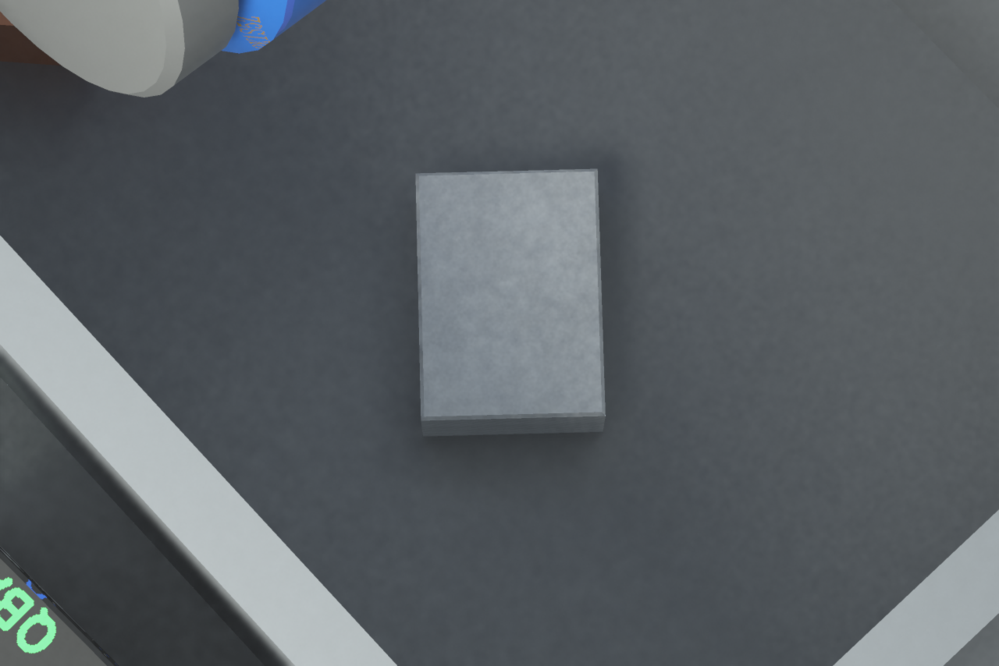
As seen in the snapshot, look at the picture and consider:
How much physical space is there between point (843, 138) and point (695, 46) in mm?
36

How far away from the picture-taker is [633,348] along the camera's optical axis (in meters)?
0.733

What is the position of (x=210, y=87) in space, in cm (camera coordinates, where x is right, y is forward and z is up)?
(-6.0, 74.3, 5.1)

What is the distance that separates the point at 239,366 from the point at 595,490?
0.077 m

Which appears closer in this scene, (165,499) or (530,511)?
(165,499)

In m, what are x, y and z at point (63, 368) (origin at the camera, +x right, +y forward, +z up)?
(-0.068, 0.562, -0.006)

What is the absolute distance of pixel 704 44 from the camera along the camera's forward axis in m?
0.745

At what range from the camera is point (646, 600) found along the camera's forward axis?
72.3 cm

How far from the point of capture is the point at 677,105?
74.3cm

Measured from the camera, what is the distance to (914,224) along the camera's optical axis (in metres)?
0.738

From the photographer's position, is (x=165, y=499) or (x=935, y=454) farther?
(x=935, y=454)

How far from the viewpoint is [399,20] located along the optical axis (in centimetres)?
74.6

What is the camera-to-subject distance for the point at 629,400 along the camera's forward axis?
0.731 meters

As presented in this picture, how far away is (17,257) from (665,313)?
201mm

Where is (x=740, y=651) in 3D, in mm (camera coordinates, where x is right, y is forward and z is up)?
(48, 721, -64)

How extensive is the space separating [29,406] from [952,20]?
0.660 ft

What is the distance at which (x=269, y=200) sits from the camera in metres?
0.739

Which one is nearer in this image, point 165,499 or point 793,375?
point 165,499

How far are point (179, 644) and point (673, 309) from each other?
12.1 cm

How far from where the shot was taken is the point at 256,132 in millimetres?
742
